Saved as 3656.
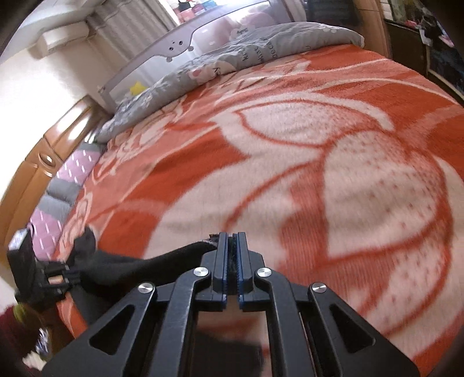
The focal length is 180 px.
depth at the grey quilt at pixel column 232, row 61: 660 mm.
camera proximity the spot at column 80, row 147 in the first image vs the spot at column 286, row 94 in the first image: The spot at column 286, row 94 in the first image.
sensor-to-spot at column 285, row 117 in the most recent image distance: 325 mm.
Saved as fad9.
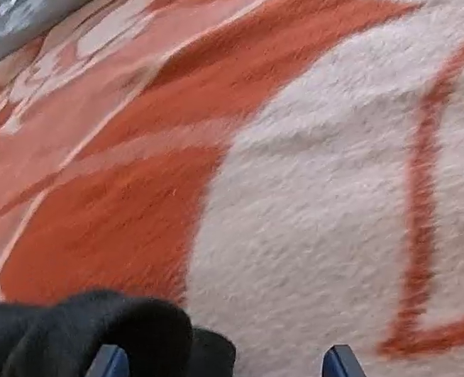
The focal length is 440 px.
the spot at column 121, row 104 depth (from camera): 489 mm.
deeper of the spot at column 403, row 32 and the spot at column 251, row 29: The spot at column 251, row 29.
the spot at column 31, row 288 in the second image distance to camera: 361 mm.
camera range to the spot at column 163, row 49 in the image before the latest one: 1079 mm.
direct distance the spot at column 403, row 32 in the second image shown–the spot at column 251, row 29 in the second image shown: 173 mm.
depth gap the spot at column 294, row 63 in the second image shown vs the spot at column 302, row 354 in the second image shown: 158 mm.
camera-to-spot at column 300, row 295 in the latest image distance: 216 mm.
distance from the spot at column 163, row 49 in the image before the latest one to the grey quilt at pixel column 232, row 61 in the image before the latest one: 925 mm.
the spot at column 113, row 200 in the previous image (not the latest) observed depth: 494 mm.
